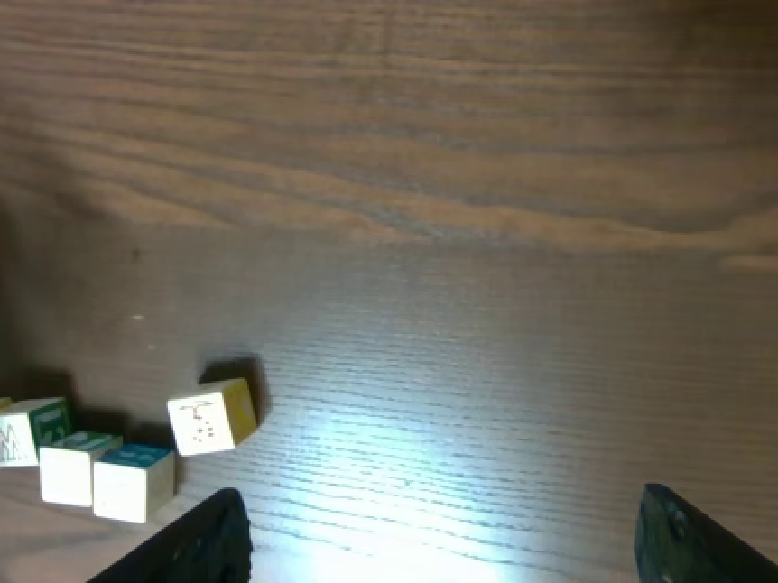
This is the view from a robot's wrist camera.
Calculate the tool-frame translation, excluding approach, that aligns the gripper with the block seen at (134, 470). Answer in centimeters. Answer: It's 15.5 centimeters to the left and 12.4 centimeters down.
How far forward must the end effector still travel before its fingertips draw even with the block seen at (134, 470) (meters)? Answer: Estimated 0.170 meters.
